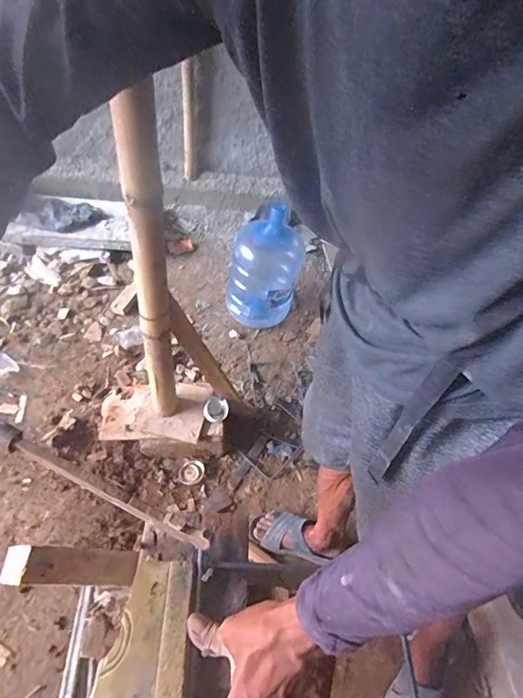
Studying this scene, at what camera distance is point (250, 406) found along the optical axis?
5.053 ft

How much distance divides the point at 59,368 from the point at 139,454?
0.491 m

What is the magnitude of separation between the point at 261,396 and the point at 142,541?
113.2 cm

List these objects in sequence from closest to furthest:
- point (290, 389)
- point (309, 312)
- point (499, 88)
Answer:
point (499, 88)
point (290, 389)
point (309, 312)

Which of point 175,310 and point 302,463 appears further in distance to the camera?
point 302,463

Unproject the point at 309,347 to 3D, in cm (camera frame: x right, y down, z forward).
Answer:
(20.5, -0.7, 181.2)

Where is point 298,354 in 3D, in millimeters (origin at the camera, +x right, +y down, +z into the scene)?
(155, 22, 1781)

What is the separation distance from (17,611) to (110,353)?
2.808 ft

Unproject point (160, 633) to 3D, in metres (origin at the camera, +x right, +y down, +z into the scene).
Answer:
(-0.094, 0.264, 0.391)

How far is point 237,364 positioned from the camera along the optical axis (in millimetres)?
1661

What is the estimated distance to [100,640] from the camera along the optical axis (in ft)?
1.312

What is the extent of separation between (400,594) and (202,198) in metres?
2.318

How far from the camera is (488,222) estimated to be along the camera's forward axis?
22.6 centimetres

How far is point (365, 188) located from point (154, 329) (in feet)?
2.727

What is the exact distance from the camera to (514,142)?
7.21 inches

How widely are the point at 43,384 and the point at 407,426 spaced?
1.343m

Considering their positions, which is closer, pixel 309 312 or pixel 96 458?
pixel 96 458

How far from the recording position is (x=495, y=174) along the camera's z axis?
0.658 ft

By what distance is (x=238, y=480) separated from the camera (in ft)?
4.427

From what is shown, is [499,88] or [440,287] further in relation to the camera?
[440,287]

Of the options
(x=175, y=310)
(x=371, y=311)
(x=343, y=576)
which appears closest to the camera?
(x=343, y=576)

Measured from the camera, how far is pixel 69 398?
1435 mm

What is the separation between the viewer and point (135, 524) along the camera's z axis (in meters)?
1.170
